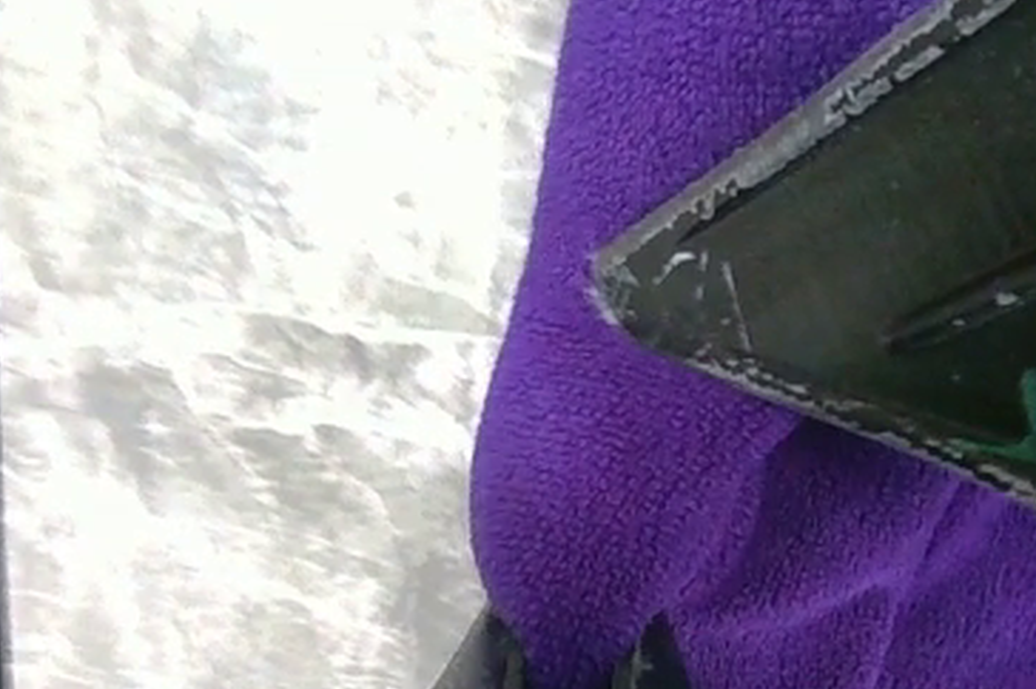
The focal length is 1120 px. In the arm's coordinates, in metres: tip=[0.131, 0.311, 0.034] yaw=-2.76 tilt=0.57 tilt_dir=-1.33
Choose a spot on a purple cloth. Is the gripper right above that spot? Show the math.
Purple cloth: at (946, 664)
Spot straight below the gripper: (570, 554)
Error right in the picture ≈ 0.055 m
Error up in the picture ≈ -0.013 m
Picture right, in the arm's axes = (cos(yaw), sin(yaw)) = (cos(-2.76), sin(-2.76)) = (-0.928, -0.372)
Picture up, in the arm's axes = (-sin(yaw), cos(yaw)) = (0.372, -0.928)
Move = error right × picture right + error up × picture up = 0.055 × (-0.928, -0.372) + (-0.013) × (0.372, -0.928) = (-0.056, -0.008) m
Goal = tip + move = (0.131, 0.311) + (-0.056, -0.008) = (0.075, 0.303) m
Distance to move = √((-0.056)² + (-0.008)²) = 0.057 m
Lined up (within 0.02 m)? 0.057 ≥ 0.02, so no
